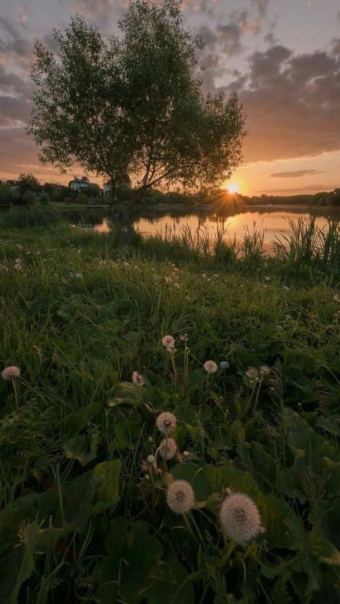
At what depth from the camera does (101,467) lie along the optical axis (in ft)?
4.11

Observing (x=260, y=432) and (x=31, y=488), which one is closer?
(x=31, y=488)

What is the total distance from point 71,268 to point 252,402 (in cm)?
350

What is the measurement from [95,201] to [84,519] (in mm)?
73243

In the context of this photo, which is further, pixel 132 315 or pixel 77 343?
pixel 132 315

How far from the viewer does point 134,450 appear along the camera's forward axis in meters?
1.54

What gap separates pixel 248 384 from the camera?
81.4 inches

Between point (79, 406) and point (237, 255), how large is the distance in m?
7.49

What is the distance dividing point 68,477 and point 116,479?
437 millimetres

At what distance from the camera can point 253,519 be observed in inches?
32.2

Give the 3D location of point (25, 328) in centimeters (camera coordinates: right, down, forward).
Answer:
(-123, 23, 260)

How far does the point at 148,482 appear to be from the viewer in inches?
49.8

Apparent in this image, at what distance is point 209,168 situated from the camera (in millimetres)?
16484

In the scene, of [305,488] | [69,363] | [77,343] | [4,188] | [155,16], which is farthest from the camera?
[4,188]

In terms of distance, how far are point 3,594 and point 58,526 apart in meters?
0.22

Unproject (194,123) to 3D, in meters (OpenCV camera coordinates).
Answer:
(1.11, -8.27, 14.20)

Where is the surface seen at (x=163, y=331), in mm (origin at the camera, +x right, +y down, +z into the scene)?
(-57, 273, 2875)

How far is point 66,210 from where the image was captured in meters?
54.2

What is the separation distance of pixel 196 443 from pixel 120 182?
17.6 metres

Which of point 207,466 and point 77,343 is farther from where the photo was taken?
point 77,343

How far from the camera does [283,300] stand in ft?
12.4

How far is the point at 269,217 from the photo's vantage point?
43.7m

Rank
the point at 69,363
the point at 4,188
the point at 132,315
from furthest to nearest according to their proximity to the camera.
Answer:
the point at 4,188 → the point at 132,315 → the point at 69,363
